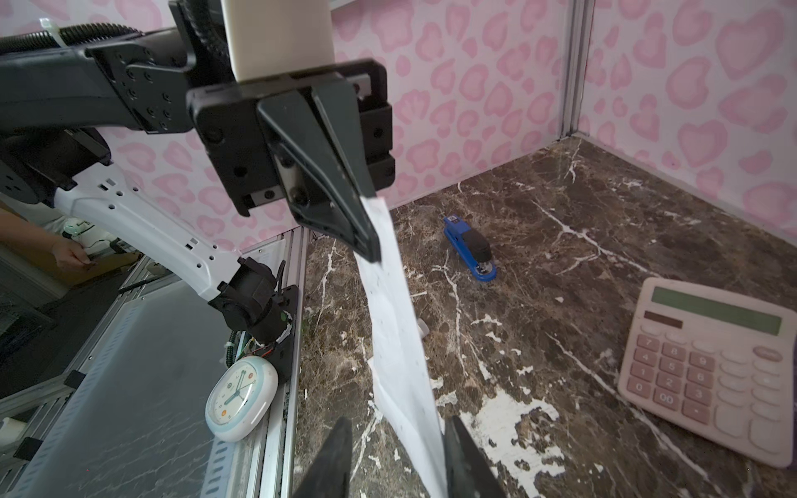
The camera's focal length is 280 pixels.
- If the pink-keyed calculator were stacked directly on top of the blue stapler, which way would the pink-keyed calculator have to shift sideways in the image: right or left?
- Left.
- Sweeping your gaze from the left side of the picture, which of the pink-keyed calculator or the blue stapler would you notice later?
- The pink-keyed calculator.
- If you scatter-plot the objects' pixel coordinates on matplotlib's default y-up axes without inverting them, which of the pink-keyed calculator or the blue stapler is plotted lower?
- The blue stapler.
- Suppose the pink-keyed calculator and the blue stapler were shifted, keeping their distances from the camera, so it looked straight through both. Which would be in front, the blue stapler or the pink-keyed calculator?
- The pink-keyed calculator.
